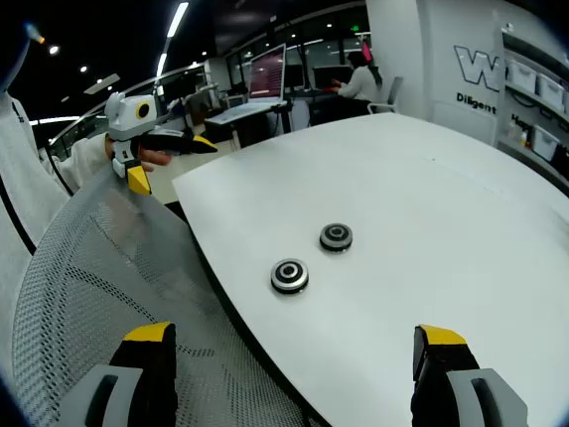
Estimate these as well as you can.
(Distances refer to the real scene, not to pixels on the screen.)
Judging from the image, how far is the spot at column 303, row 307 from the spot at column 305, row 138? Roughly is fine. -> 57 cm
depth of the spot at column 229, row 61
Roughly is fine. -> 441 cm
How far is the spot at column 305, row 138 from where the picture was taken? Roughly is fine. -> 66 cm
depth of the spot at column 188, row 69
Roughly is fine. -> 392 cm
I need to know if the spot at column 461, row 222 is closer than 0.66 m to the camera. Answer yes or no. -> yes
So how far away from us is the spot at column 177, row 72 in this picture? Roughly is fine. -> 383 cm
